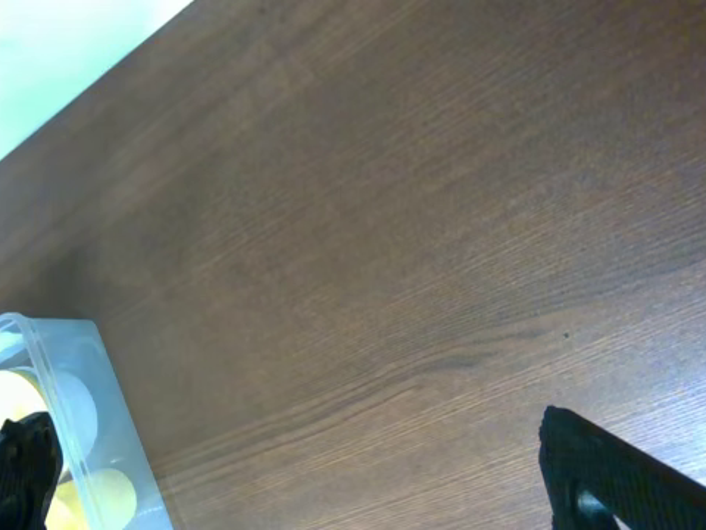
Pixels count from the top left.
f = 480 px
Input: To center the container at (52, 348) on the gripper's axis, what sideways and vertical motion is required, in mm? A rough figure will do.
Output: left 208 millimeters, down 168 millimeters
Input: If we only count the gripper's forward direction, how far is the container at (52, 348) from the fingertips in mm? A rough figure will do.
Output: 273 millimeters
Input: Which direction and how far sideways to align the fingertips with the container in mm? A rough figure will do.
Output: left 208 millimeters
